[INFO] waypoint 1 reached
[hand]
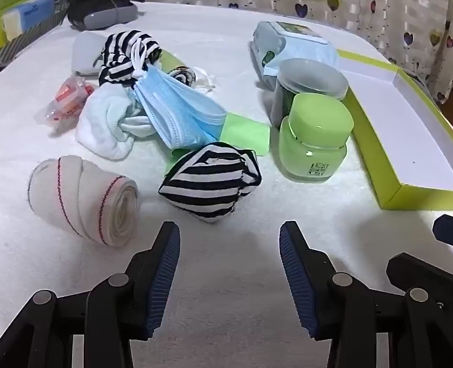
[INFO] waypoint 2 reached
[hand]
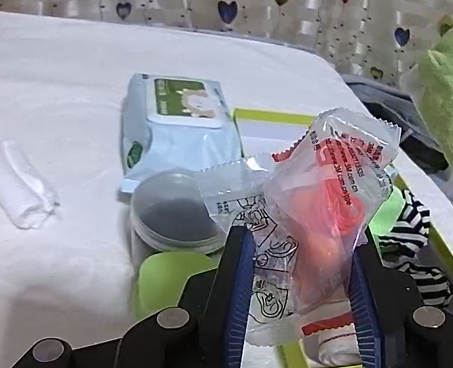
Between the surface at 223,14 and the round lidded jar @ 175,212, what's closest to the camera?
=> the round lidded jar @ 175,212
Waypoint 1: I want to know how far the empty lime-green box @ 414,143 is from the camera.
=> 10.6 in
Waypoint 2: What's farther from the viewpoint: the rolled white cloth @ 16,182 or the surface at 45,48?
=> the surface at 45,48
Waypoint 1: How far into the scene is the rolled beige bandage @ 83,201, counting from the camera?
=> 5.4 in
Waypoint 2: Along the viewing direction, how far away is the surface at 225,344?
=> 3.1 in
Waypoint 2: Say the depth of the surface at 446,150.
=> 6.4 in
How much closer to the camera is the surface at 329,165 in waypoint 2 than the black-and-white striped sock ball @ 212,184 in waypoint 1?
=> 2.2 in
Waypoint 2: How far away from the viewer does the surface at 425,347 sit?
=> 2.7 in
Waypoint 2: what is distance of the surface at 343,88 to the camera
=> 23.7 in
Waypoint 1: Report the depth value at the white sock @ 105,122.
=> 7.5 in
